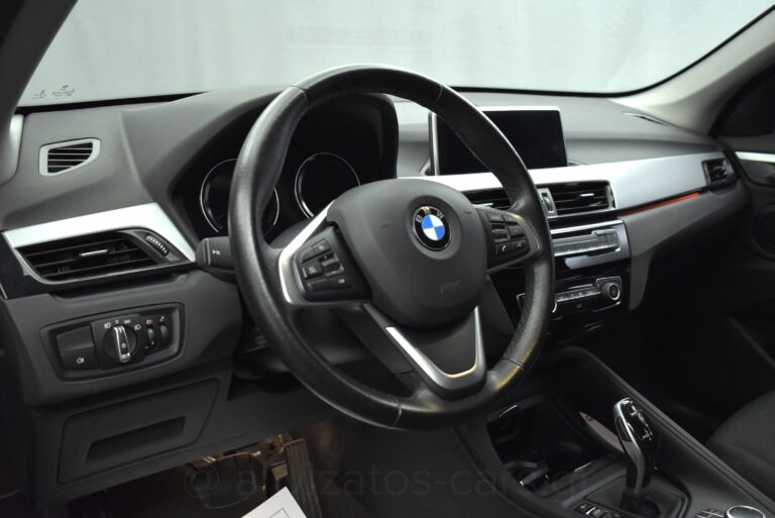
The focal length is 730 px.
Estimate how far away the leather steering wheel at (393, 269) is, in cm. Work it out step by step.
Edges: (386, 66), (386, 429)
Physical size ≈ 36.0 cm
Apparent size = 429 - 66 = 363 px
Distance from the camera = focal length * physical size / apparent size = 730 * 36.0 / 363 = 72.4 cm
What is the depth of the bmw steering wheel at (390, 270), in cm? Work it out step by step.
Edges: (390, 66), (392, 429)
Physical size ≈ 36.0 cm
Apparent size = sqrt((392 - 390)^2 + (429 - 66)^2) = 363 px
Distance from the camera = focal length * physical size / apparent size = 730 * 36.0 / 363 = 72.4 cm
